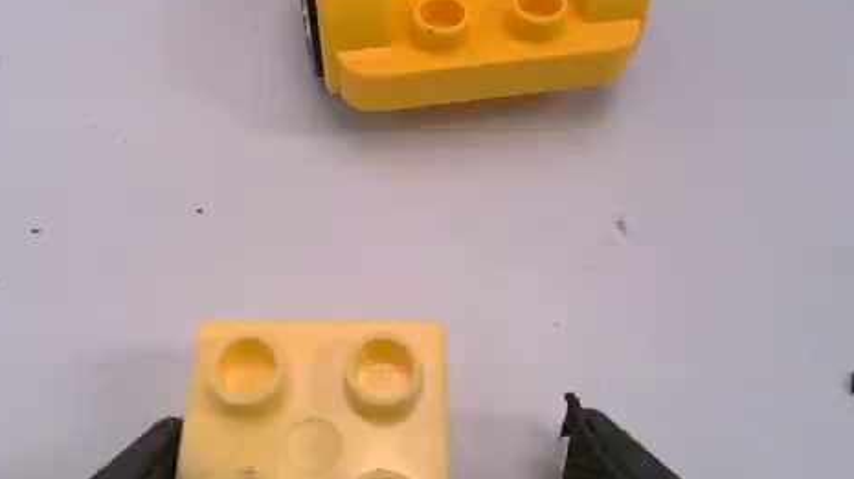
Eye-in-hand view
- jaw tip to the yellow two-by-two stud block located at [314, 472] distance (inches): 0.7
